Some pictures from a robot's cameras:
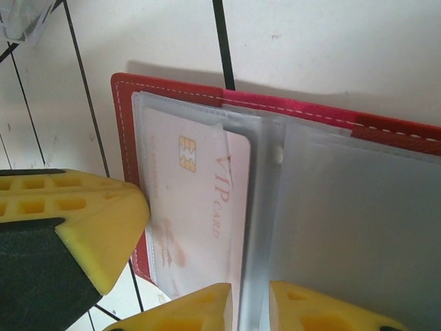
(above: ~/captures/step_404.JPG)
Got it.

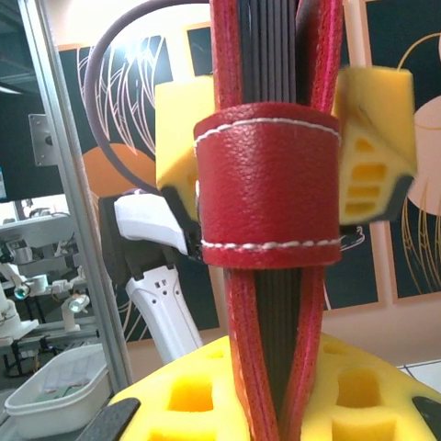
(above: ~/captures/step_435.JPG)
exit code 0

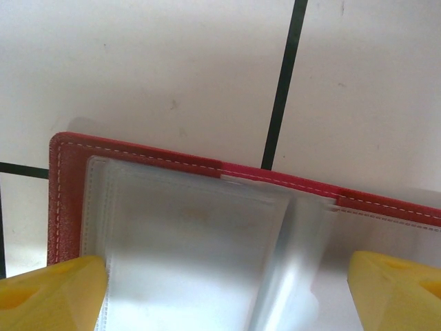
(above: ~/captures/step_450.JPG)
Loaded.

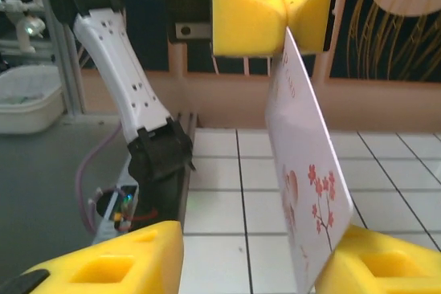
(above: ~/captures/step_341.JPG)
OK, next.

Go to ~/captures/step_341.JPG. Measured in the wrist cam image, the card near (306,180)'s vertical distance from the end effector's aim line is 1.7 centimetres up.
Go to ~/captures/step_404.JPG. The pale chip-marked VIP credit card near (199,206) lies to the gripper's left.
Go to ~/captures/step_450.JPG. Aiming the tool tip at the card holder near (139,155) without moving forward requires 3.1 centimetres left and 3.4 centimetres up.
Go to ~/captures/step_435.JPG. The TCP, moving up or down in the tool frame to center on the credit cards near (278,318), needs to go 2.8 centimetres up.
